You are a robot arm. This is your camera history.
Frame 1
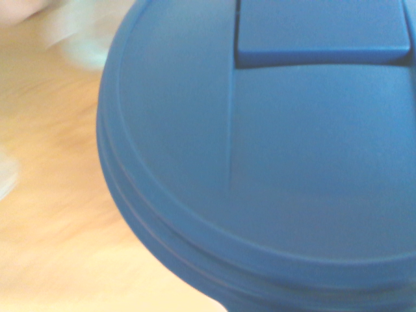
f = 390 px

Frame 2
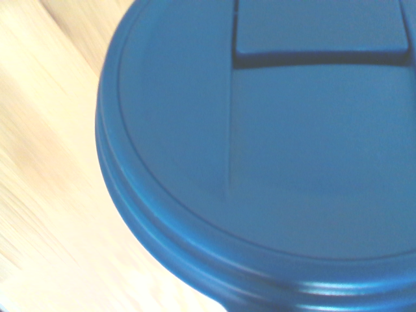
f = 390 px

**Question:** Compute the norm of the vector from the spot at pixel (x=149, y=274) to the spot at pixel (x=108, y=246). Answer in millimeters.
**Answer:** 52 millimetres

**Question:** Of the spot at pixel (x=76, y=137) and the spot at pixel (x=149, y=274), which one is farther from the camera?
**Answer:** the spot at pixel (x=149, y=274)

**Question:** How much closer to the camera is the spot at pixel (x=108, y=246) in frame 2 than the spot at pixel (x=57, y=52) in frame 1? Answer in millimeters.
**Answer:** 80 millimetres

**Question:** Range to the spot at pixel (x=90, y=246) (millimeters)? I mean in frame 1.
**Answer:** 381 millimetres

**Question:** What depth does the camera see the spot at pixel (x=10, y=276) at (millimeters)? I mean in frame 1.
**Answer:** 367 millimetres

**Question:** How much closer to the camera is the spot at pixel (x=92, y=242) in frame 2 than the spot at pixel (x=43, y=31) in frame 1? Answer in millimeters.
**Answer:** 95 millimetres

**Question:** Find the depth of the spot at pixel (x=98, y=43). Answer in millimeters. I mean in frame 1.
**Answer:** 459 millimetres

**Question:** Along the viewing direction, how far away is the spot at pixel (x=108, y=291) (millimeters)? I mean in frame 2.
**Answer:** 400 millimetres

